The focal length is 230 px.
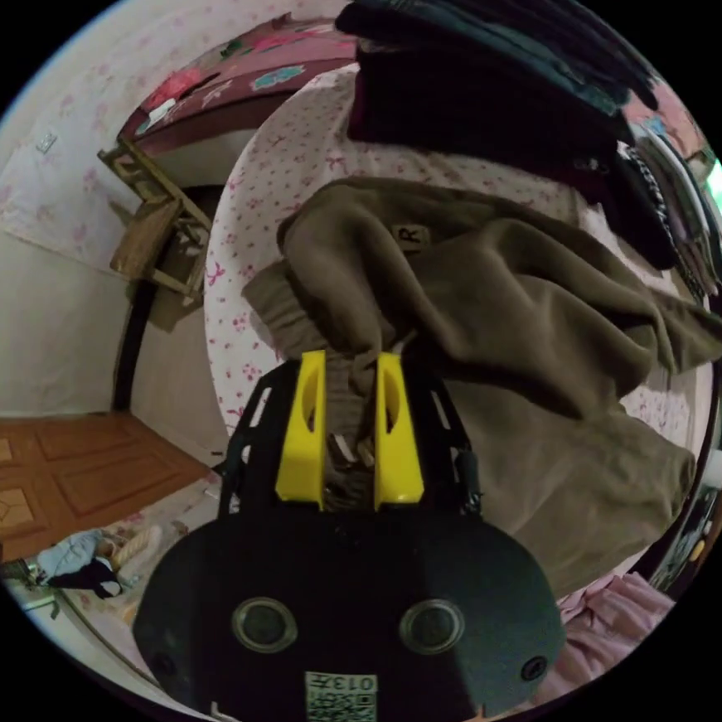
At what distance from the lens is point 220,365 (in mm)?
256

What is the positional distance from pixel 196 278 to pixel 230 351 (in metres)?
1.47

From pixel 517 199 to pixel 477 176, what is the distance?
6.6 centimetres

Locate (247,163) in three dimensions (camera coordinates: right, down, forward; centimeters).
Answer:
(-18.9, -33.4, 27.8)

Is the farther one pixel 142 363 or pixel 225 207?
pixel 142 363

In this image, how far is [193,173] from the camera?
0.97 meters

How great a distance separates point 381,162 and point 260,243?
20.5 cm

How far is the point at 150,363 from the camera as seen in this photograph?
1.39 m

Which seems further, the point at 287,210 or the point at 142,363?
the point at 142,363

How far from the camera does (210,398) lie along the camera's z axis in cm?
130.0

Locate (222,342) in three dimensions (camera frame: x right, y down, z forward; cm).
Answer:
(-17.2, -2.2, 25.8)

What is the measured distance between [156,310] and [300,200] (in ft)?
6.43

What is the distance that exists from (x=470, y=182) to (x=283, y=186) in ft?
0.87

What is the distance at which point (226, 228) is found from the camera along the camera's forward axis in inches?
10.66

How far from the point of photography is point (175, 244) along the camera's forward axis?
1392 mm

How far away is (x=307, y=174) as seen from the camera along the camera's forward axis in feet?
0.87

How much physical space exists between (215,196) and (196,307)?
0.92 m

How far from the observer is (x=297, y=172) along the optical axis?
0.875ft

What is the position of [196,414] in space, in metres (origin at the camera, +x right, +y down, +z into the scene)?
(-1.107, 0.364, 1.307)

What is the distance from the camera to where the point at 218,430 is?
1.28 meters
